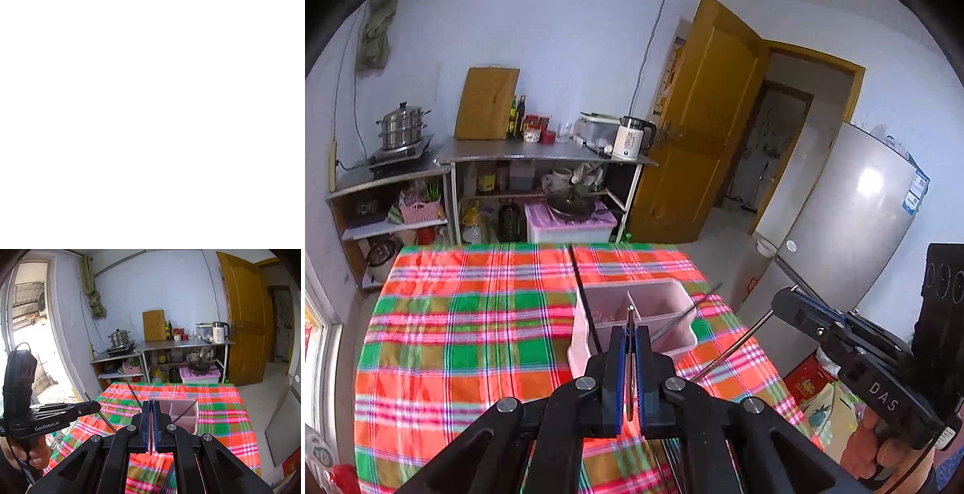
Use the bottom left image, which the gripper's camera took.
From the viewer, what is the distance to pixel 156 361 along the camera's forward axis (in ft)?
5.420

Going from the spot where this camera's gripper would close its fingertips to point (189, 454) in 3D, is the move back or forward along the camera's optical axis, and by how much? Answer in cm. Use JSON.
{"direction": "back", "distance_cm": 7.8}

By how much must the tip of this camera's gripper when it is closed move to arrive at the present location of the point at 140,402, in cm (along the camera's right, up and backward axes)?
(-4.6, -8.9, -40.8)

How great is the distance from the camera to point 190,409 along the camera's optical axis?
30.7cm

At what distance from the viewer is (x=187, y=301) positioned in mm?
1312

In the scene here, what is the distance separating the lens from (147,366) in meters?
1.480

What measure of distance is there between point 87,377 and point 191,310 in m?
1.700

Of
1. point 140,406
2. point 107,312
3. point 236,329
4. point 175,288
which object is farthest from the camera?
point 107,312

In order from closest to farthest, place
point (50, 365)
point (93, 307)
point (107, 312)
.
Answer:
1. point (93, 307)
2. point (107, 312)
3. point (50, 365)

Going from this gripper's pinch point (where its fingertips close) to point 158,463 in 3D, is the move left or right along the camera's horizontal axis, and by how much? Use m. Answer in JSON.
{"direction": "right", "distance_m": 0.025}

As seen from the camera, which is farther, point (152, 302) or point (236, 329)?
point (152, 302)

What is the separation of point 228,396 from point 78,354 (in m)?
1.513

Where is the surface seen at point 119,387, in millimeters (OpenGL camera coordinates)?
(-186, -75, -695)

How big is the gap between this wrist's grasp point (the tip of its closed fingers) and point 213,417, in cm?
35.3

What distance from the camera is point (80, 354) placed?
1254 mm

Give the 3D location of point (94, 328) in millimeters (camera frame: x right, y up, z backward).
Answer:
(-816, 695, -1458)

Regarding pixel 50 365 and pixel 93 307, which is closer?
pixel 93 307

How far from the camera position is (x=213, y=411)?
1.270 ft

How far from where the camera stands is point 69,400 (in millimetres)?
1820

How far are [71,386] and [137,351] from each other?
3.491ft

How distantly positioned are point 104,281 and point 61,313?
910 mm

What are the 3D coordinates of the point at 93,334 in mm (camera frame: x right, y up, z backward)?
(-811, 601, -1468)

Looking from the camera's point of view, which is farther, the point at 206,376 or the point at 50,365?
the point at 50,365

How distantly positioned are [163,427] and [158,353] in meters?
1.571

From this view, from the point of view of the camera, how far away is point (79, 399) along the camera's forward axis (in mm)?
1375

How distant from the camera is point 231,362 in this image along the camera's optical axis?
1.271 m

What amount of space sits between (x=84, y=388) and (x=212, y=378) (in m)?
1.633
